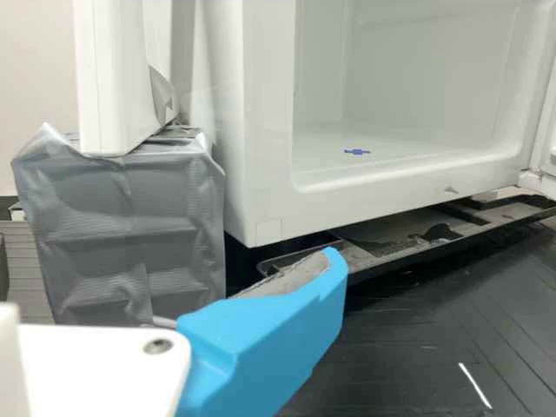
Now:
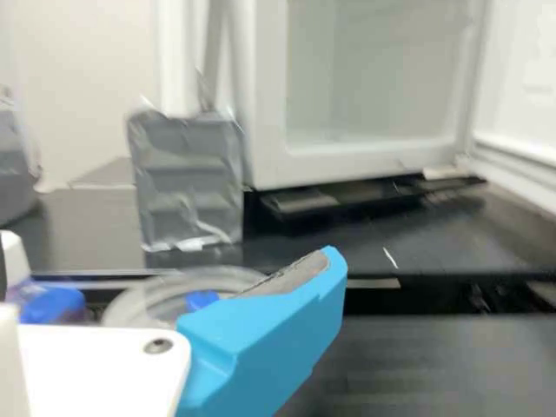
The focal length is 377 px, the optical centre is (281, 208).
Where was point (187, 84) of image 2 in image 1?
[120, 94]
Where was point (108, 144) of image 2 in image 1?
hidden
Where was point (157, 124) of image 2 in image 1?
[71, 169]
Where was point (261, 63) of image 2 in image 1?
[252, 53]
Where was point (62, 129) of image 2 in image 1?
[26, 126]
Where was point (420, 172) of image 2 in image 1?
[474, 198]
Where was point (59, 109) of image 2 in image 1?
[20, 104]
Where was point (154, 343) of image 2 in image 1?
on the gripper
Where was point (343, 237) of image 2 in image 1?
[385, 323]
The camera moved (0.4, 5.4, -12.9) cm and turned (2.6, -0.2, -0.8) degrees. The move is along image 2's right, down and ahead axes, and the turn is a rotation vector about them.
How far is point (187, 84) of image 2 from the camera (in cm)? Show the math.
In image 1: (120, 94)
Lens distortion: small
Corrected for the turn = (120, 94) rotated by (-2.6, 0.2, 0.8) degrees = (125, 110)
Disparity in x = 125 - 187 = -62 px
Pixels from centre = 125 - 281 = -156 px
Depth = (focal length * move right - pixels from centre * move ahead) / disparity = (377 * 0.4 - (-156) * (-12.9)) / (-62) = (150.8 - 2012.4) / (-62) = -1861.6 / (-62) = 30.0 cm
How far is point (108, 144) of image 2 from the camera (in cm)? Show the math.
In image 1: hidden, so can't triangulate
Depth: about 97.9 cm
